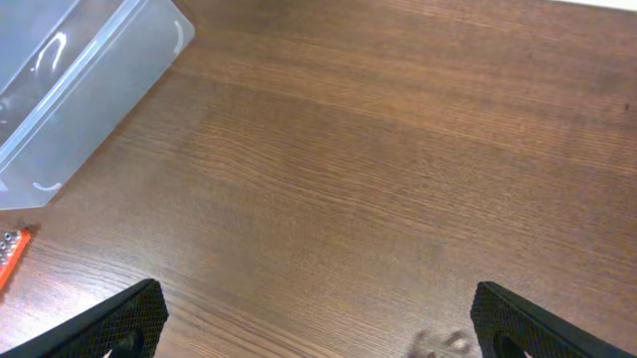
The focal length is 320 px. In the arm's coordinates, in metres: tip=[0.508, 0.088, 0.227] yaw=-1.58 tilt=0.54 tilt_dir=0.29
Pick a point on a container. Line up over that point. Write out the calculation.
Container: at (90, 50)
Spot straight below the gripper: (356, 233)
Offset right in the image ≈ -0.228 m
Offset up in the image ≈ 0.163 m
Image right, in the arm's axes = (cos(yaw), sin(yaw)) = (cos(-1.58), sin(-1.58)) = (-0.009, -1.000)
Image up, in the arm's axes = (-sin(yaw), cos(yaw)) = (1.000, -0.009)
Move = offset right × image right + offset up × image up = -0.228 × (-0.009, -1.000) + 0.163 × (1.000, -0.009) = (0.165, 0.227) m
New position = tip + move = (0.508, 0.088) + (0.165, 0.227) = (0.673, 0.315) m
Distance to move = √(0.165² + 0.227²) = 0.281 m
Lined up to begin with (within 0.02 m)? 0.281 ≥ 0.02, so no
